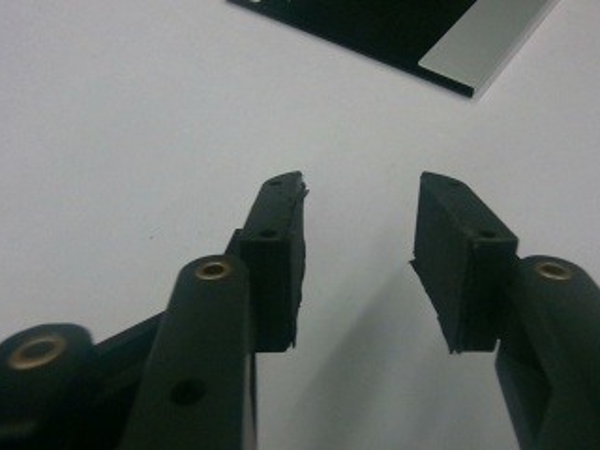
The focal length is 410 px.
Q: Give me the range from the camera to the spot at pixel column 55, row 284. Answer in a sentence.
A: Relative to the camera, the spot at pixel column 55, row 284 sits at a depth of 0.160 m.
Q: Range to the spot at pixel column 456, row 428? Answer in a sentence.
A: The camera depth at the spot at pixel column 456, row 428 is 0.111 m.
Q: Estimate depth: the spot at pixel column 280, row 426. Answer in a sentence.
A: The range from the camera to the spot at pixel column 280, row 426 is 0.120 m.
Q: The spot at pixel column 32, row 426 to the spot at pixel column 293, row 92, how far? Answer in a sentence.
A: Measured in 3D, the distance from the spot at pixel column 32, row 426 to the spot at pixel column 293, row 92 is 0.171 m.
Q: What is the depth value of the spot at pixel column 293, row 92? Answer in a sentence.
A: The spot at pixel column 293, row 92 lies at roughly 0.195 m from the camera.
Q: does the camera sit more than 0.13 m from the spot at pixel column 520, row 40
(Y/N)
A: Y
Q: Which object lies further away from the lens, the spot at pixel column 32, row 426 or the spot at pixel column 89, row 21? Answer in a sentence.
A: Between the spot at pixel column 89, row 21 and the spot at pixel column 32, row 426, the one that lies farther from the camera is the spot at pixel column 89, row 21.
